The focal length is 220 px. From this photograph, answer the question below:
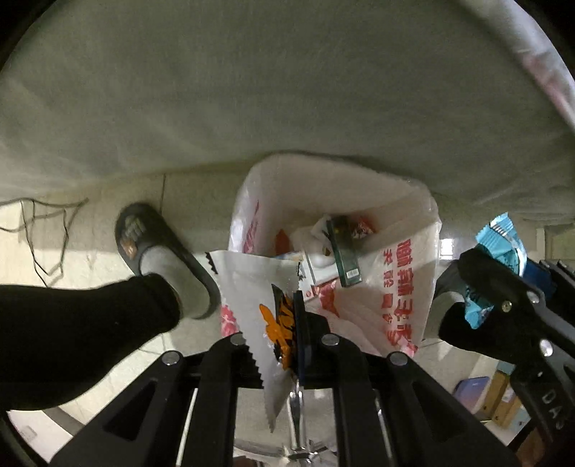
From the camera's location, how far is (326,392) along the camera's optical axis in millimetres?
418

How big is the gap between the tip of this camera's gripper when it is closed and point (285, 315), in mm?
40

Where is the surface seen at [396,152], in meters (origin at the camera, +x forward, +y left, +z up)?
(0.156, -0.093, 0.074)

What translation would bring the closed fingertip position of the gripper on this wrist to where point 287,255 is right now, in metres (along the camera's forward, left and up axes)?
(0.217, -0.004, 0.013)

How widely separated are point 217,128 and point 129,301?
205 mm

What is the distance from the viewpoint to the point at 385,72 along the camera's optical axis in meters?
0.064

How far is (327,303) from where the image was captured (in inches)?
15.35

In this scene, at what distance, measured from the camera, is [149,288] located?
0.236 metres

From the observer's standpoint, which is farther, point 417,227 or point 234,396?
point 417,227

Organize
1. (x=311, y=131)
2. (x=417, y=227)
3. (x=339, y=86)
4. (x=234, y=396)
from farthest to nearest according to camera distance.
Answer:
(x=417, y=227)
(x=311, y=131)
(x=339, y=86)
(x=234, y=396)

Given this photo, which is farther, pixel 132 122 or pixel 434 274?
pixel 434 274

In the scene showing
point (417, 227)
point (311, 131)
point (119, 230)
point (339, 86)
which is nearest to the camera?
point (339, 86)

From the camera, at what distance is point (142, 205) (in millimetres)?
346

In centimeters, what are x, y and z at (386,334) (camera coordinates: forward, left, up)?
(25.0, -13.4, -12.3)

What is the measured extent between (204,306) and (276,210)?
22.8 cm

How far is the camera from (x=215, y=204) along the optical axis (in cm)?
41.5

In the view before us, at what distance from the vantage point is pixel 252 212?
0.711 ft

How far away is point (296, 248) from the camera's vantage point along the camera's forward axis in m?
0.380

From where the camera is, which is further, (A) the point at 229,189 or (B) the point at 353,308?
(A) the point at 229,189

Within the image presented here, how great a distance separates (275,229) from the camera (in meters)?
0.379

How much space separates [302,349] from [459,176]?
23.1cm

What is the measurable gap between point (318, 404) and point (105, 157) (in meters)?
0.591

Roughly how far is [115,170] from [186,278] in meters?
0.206

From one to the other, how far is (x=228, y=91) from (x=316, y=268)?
1.064ft

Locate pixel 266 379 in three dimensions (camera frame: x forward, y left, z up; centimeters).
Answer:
(6.1, 0.6, -4.5)

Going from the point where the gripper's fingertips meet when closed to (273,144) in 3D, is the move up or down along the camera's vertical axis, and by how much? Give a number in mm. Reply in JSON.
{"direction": "up", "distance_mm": 112}

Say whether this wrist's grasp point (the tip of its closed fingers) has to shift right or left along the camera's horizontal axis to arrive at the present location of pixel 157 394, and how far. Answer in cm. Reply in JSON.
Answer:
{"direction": "left", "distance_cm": 3.7}
